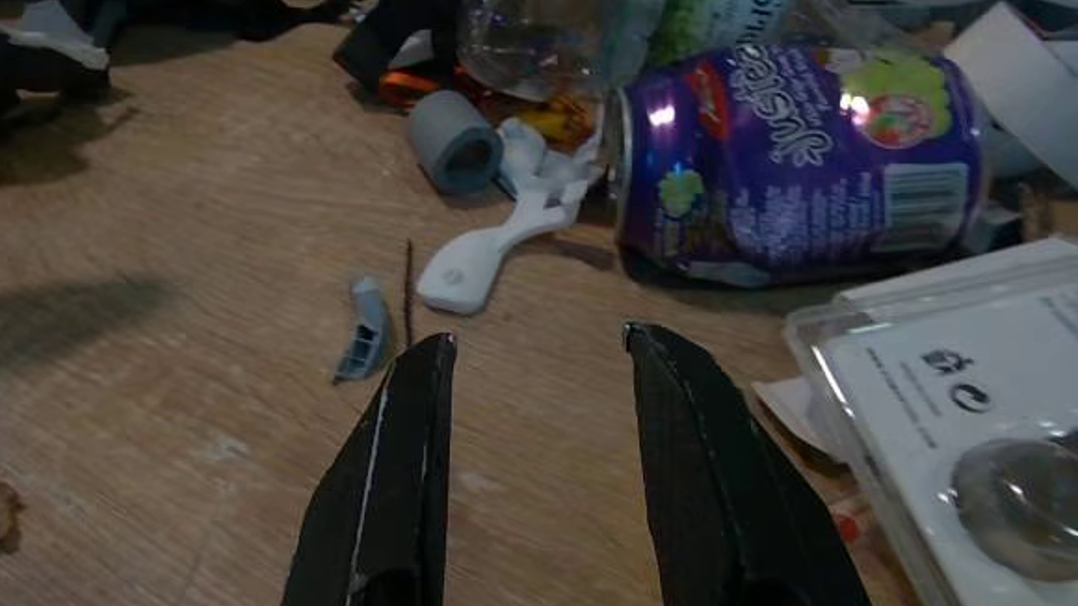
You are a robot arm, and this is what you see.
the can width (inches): 4.0
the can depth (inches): 8.5
